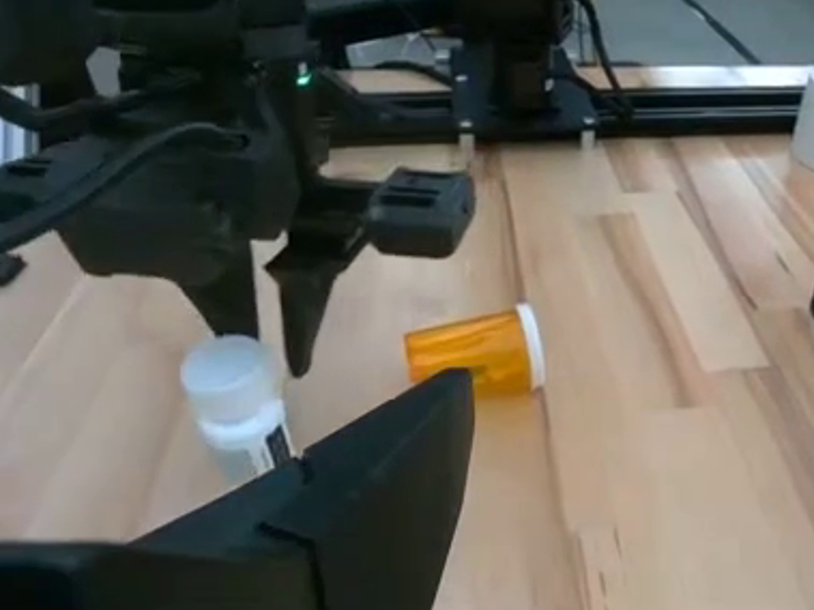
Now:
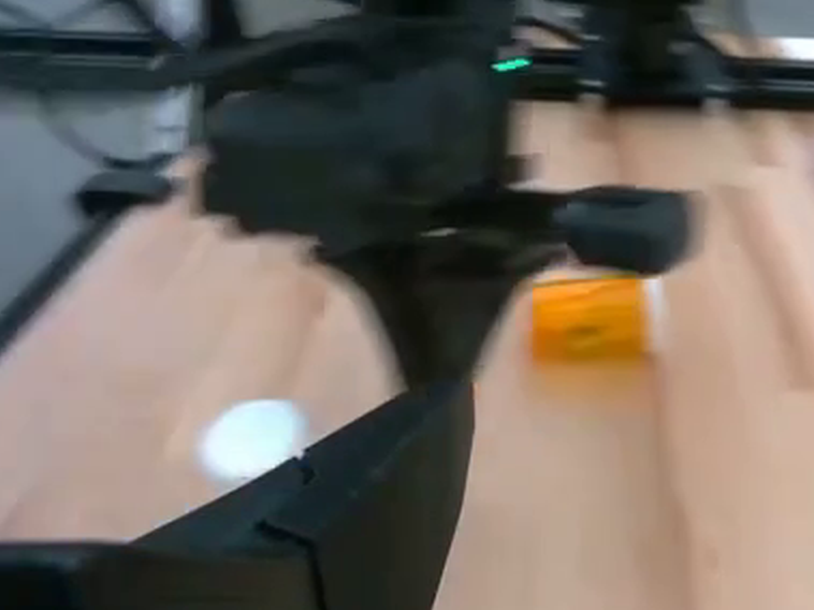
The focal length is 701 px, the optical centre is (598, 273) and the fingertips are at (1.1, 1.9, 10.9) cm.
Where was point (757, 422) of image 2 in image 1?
[641, 444]
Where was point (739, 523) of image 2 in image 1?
[629, 545]
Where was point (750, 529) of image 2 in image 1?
[640, 550]
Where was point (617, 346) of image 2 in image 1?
[501, 386]
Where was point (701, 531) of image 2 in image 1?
[591, 559]
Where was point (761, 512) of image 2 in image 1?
[649, 532]
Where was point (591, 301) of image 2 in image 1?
[473, 344]
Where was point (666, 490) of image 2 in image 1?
[559, 522]
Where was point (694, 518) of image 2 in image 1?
[585, 547]
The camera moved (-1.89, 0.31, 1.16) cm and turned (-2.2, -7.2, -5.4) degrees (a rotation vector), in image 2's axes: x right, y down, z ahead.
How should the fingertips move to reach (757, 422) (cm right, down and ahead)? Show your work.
In image 1: (641, 444)
Lens distortion: small
Without the rotation = (641, 444) rotated by (2.2, 7.2, 5.4) degrees = (714, 425)
Shift in x = 714 - 757 = -43 px
Pixels from centre = 714 - 598 = 116 px
Depth = (focal length · move right - pixels from centre · move ahead) / shift = (701 · (-1.89) - 116 · 1.16) / (-43) = (-1324.89 - 134.56) / (-43) = -1459.45 / (-43) = 33.9 cm
Right of the camera = (x - centre x) · depth / focal length = (757 - 598) · 33.9 / 701 = 7.7 cm
Down from the camera = (y - centre y) · depth / focal length = (422 - 273) · 33.9 / 701 = 7.2 cm
Offset = (right, down, depth) - fingertips = (7.7, 7.2, 33.9) - (1.1, 1.9, 10.9) = (6.6, 5.3, 23.0) cm
Between the fingers? no
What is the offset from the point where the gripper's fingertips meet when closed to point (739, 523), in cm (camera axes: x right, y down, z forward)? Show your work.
In image 1: (629, 545)
Lens distortion: small
Without the rotation = (629, 545) rotated by (2.2, 7.2, 5.4) degrees = (692, 523)
Shift in x = 692 - 739 = -47 px
Pixels from centre = 692 - 598 = 94 px
Depth = (focal length · move right - pixels from centre · move ahead) / shift = (701 · (-1.89) - 94 · 1.16) / (-47) = (-1324.89 - 109.04) / (-47) = -1433.93 / (-47) = 30.5 cm
Right of the camera = (x - centre x) · depth / focal length = (739 - 598) · 30.5 / 701 = 6.1 cm
Down from the camera = (y - centre y) · depth / focal length = (523 - 273) · 30.5 / 701 = 10.9 cm
Offset = (right, down, depth) - fingertips = (6.1, 10.9, 30.5) - (1.1, 1.9, 10.9) = (5.0, 9.0, 19.6) cm
Between the fingers? no
